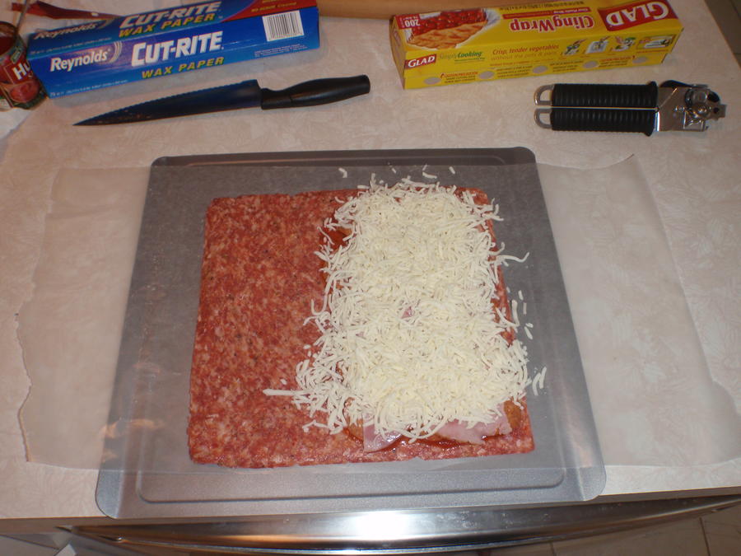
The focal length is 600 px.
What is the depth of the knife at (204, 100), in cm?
67.0
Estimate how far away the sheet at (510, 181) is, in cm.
55.1
